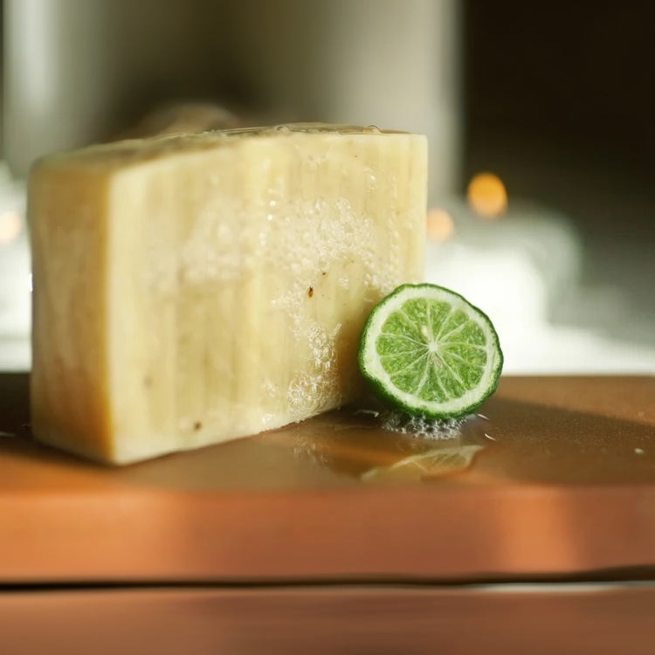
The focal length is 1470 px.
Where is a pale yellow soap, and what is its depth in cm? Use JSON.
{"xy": [214, 281], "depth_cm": 31.1}
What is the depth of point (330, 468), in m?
0.30
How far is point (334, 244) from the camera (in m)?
0.33
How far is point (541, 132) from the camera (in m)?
0.42
